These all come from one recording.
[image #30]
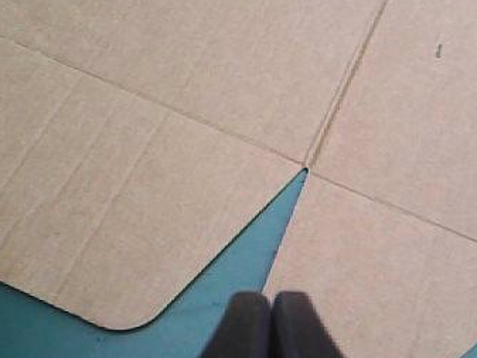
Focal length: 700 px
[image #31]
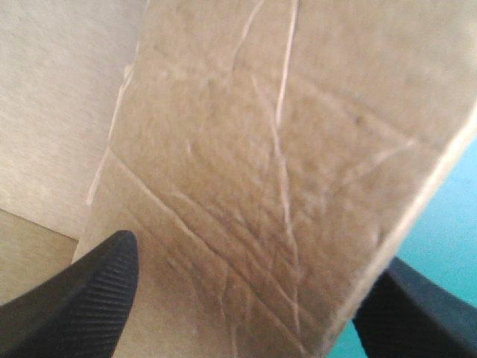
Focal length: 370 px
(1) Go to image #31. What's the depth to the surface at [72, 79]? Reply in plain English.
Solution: I'd estimate 18.6 cm.
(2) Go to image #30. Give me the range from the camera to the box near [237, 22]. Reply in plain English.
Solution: Estimated at 30.3 cm.
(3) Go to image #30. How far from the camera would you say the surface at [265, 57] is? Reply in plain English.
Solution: 29.6 cm or so.
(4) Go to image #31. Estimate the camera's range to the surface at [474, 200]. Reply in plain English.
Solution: Somewhere near 17.9 cm.
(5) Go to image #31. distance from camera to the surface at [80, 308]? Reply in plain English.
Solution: Roughly 8.3 cm from the viewpoint.
